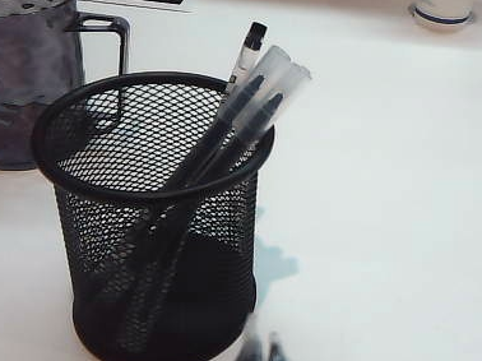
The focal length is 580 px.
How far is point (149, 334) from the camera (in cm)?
23.7
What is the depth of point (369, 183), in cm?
37.0
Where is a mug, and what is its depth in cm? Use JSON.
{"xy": [8, 26], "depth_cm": 30.3}
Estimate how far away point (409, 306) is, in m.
0.288
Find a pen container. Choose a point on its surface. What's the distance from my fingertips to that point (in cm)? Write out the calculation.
Where the fingertips would meet: pixel (263, 352), depth ≈ 9.6 cm
Pen container: pixel (161, 257), depth ≈ 21.5 cm
Ahead = object depth − fingertip depth = 21.5 − 9.6 = 11.9 cm
Right of the fingertips ≈ -4.9 cm
Down from the fingertips ≈ 1.1 cm
Total distance = √(ahead² + right² + down²) = √(11.9² + (-4.9)² + 1.1²) = 12.9 cm
